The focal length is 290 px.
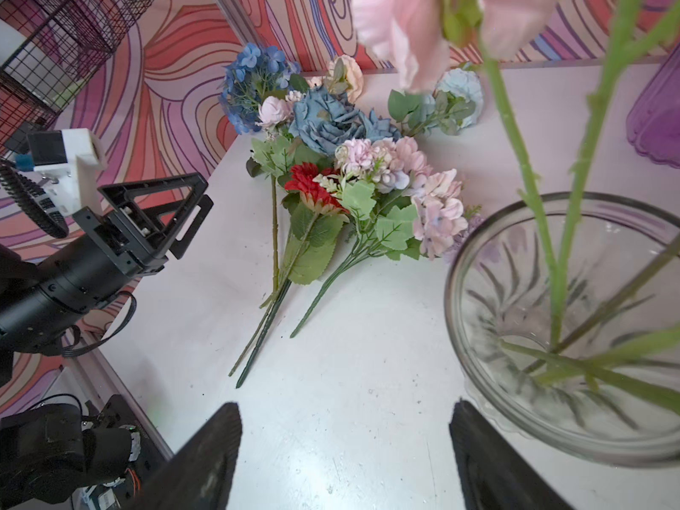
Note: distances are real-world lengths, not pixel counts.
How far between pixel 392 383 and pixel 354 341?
66 mm

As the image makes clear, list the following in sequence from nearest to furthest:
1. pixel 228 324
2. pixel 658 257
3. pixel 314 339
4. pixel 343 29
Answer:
1. pixel 658 257
2. pixel 314 339
3. pixel 228 324
4. pixel 343 29

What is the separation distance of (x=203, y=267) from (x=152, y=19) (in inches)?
18.63

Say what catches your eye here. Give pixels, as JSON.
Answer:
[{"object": "part-filled glass vase", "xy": [483, 283]}]

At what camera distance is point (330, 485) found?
0.31m

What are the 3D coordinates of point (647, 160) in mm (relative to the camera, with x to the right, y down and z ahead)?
(345, -98, 313)

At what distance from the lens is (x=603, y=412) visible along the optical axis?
0.10 m

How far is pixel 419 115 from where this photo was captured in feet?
1.36

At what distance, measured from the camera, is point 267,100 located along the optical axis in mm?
429

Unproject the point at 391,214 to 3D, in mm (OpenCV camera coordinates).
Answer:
(57, -42, 317)

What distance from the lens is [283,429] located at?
354 millimetres

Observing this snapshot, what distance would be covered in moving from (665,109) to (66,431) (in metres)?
0.74

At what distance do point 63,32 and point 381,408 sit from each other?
2.330 ft

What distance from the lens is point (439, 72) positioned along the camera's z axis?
105 mm

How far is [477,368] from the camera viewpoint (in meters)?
0.12

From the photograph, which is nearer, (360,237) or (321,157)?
(360,237)

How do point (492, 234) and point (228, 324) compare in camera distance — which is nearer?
point (492, 234)

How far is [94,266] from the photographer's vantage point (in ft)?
0.85
